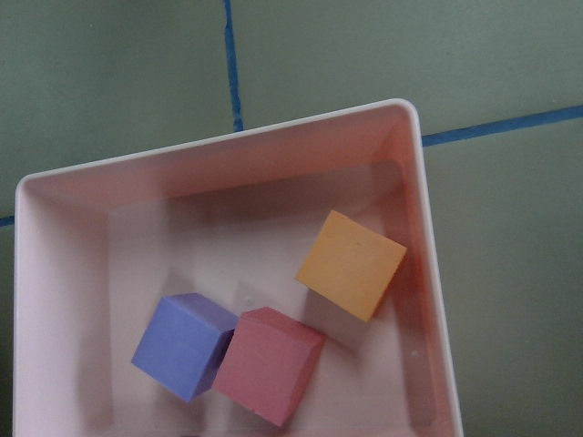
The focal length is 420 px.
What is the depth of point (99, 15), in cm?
49.0
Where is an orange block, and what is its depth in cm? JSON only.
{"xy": [351, 264], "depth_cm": 30.9}
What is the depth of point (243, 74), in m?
0.428
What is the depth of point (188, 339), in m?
0.335
